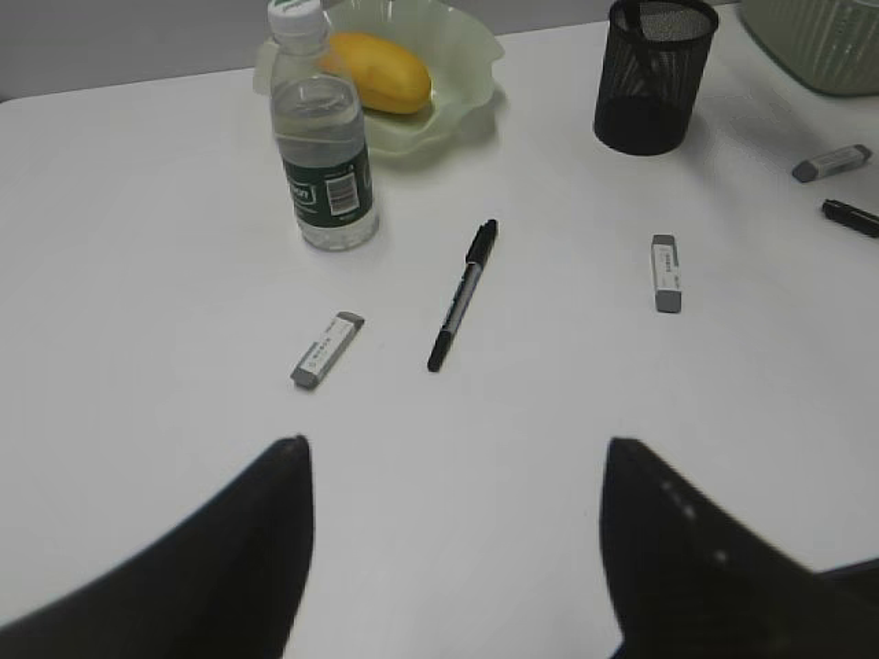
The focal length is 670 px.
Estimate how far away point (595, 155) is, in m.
0.563
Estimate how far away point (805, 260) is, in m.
0.475
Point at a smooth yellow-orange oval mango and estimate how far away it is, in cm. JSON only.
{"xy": [392, 78], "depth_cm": 57.1}
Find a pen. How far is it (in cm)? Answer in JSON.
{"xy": [477, 254], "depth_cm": 47.8}
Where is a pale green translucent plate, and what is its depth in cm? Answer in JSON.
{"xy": [456, 47], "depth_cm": 62.3}
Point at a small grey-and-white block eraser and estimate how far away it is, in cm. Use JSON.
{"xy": [664, 250], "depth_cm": 47.3}
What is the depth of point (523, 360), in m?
0.426
